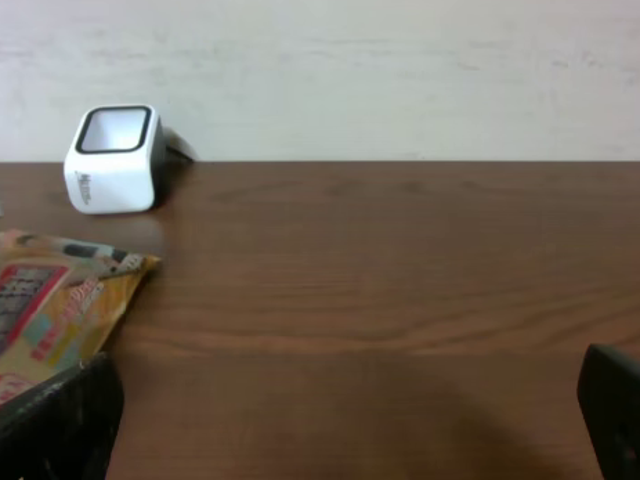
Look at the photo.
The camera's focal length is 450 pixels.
The white barcode scanner is, relative to the gripper in this image, on the left.
toward the white barcode scanner, the camera-relative depth direction for the packet: farther
The gripper backs away from the packet by moving to the right.
Looking at the image, the packet is positioned relative to the white barcode scanner in this vertical direction: down.
